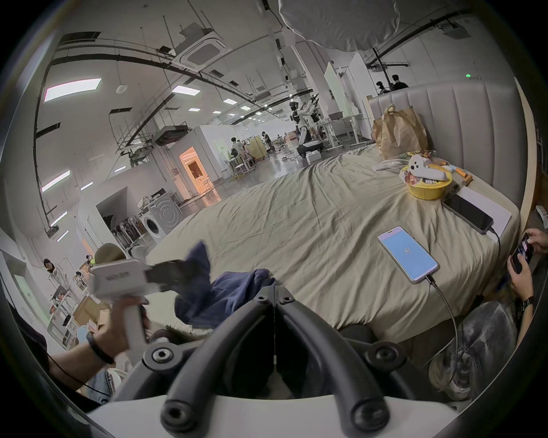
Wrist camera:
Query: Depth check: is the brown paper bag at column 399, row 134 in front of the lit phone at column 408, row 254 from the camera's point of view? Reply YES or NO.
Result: NO.
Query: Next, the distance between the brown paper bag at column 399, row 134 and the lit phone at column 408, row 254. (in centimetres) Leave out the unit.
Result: 61.0
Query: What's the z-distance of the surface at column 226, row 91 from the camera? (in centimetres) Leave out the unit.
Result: 572.5
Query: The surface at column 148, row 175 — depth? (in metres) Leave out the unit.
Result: 6.183
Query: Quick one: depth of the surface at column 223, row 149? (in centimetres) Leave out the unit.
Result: 726.3
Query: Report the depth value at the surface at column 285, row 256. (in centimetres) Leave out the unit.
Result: 43.2
